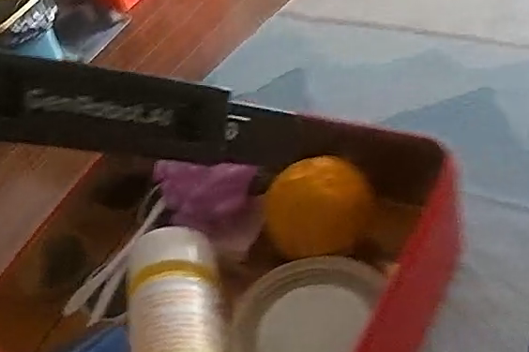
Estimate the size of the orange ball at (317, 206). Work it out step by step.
Physical size ≈ 5.1 cm
Edges: (265, 213), (374, 199)
Apparent size = √((374 − 265)² + (213 − 199)²) = 110 px
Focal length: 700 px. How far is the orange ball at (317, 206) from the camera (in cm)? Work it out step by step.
Distance from the camera = focal length × physical size ÷ apparent size = 700 × 5.1 ÷ 110 = 32.5 cm
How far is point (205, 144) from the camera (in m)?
0.174
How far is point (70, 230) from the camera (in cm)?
35.0
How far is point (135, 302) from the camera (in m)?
0.302
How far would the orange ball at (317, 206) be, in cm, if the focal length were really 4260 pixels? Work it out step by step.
Distance from the camera = focal length × physical size ÷ apparent size = 4260 × 5.1 ÷ 110 = 197.5 cm
